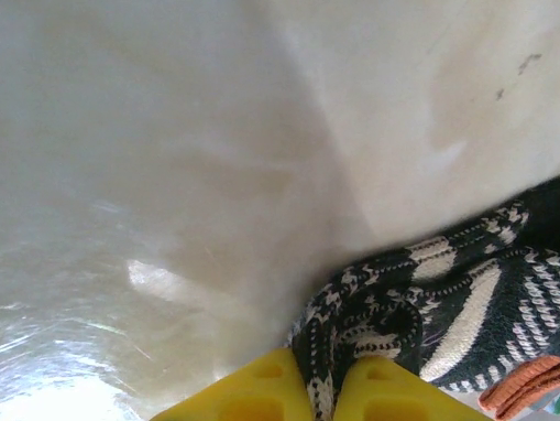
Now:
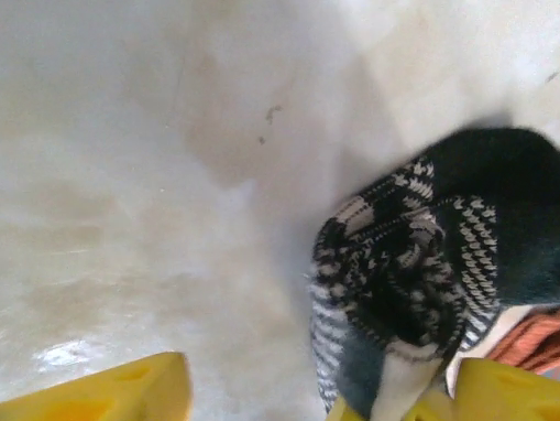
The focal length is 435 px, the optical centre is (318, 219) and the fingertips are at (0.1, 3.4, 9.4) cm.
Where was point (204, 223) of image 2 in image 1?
[394, 187]
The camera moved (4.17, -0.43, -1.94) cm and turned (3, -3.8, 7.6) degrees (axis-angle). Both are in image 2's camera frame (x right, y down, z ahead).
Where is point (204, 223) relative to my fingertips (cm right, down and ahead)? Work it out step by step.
In image 1: (394, 187)
Lens distortion: small
Corrected for the turn = (394, 187) rotated by (-3, 3.8, -7.6) degrees = (420, 198)
Shift in x = 420 - 204 = 216 px
Pixels from centre = 420 - 318 = 102 px
Depth = (focal length * move right - pixels from centre * move ahead) / shift = (435 * 4.17 - 102 * (-1.94)) / 216 = (1813.95 - (-197.88)) / 216 = 2011.83 / 216 = 9.3 cm
Right of the camera = (x - centre x) * depth / focal length = (204 - 318) * 9.3 / 435 = -2.4 cm
Down from the camera = (y - centre y) * depth / focal length = (223 - 219) * 9.3 / 435 = 0.1 cm
From the fingertips = (right, down, depth) - fingertips = (-2.4, 0.1, 9.3) - (0.1, 3.4, 9.4) = (-2.5, -3.3, -0.1) cm
If I closed now, would that point be between the fingertips? no
